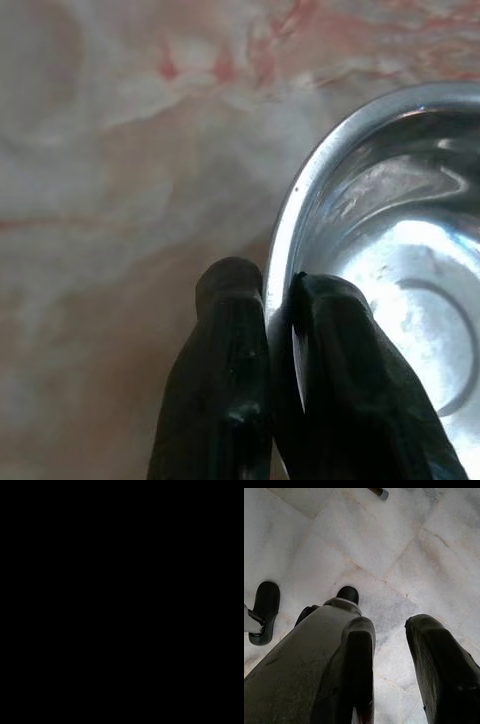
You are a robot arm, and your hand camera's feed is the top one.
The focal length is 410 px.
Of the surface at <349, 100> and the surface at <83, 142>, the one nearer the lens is the surface at <83, 142>.
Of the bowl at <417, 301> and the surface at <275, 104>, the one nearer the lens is the bowl at <417, 301>.
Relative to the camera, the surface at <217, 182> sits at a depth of fifteen centimetres.
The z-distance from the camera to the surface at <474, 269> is fifteen centimetres.
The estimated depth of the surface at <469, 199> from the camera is fourteen centimetres.
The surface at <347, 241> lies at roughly fourteen centimetres from the camera.
